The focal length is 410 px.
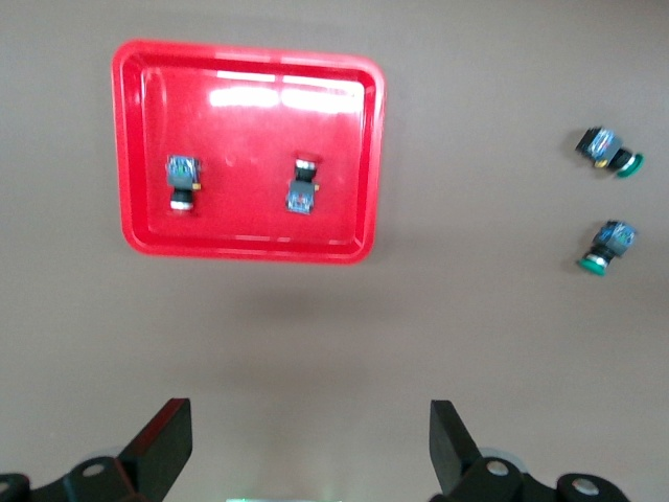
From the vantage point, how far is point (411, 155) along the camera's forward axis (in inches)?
21.74

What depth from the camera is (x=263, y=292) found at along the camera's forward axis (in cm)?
58.7

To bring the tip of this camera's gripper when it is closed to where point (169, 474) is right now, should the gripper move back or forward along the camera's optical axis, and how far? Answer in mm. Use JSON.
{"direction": "back", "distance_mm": 33}

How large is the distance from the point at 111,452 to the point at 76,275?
0.29m

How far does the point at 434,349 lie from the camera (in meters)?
0.62

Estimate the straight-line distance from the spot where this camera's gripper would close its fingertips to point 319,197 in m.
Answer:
0.42

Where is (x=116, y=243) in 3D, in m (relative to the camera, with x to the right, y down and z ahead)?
(-0.306, -0.017, 0.558)

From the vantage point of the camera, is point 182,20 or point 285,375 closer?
point 182,20

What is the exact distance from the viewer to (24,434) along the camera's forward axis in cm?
62.2

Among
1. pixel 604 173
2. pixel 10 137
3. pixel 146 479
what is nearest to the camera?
pixel 146 479

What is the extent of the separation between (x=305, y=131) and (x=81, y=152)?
0.30 metres

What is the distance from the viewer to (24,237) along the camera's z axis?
21.60 inches

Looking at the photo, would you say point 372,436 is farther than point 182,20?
Yes

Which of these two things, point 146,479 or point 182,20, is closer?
point 146,479

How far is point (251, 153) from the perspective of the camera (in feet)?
1.76

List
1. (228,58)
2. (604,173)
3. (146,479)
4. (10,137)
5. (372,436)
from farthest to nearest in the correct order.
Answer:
1. (372,436)
2. (604,173)
3. (10,137)
4. (228,58)
5. (146,479)

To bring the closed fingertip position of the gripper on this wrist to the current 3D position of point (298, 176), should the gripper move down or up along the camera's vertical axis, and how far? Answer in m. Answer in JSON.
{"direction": "up", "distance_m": 0.165}

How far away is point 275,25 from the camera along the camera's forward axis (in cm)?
50.2

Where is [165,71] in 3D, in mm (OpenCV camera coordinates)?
(-217, -232, 506)

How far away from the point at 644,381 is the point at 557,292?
23.1 cm

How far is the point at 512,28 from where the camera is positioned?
51.9 cm

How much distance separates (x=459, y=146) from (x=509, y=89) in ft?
0.32

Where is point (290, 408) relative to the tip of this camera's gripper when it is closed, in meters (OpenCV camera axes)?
(-0.065, 0.178, 0.472)

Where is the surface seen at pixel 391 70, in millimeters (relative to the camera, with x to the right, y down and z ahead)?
(70, -240, 523)

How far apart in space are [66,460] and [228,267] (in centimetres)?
42.0

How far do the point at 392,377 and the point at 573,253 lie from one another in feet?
1.08

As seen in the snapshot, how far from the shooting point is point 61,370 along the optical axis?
0.60m
